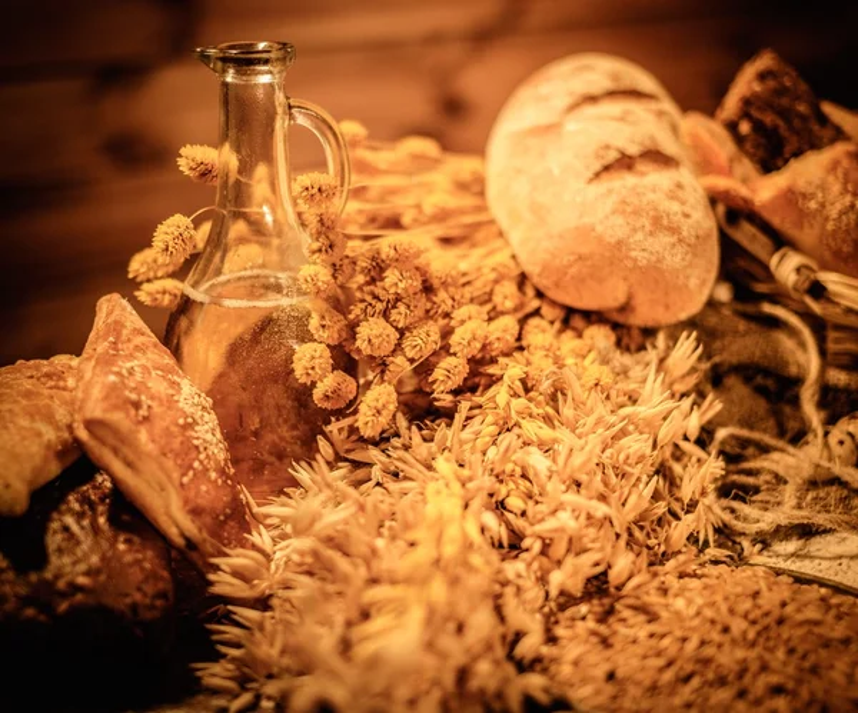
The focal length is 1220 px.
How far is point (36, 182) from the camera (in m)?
0.854
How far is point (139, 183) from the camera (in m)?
0.884
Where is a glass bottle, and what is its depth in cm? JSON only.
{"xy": [255, 273], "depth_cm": 66.8}
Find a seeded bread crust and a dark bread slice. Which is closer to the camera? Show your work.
Seeded bread crust: at (158, 435), depth: about 58.1 cm
Dark bread slice: at (774, 113), depth: about 79.5 cm
Comparison: 58.1 < 79.5
Closer to the camera: seeded bread crust
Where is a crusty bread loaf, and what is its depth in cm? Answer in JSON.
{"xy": [601, 192], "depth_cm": 71.1}
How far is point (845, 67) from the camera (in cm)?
97.7
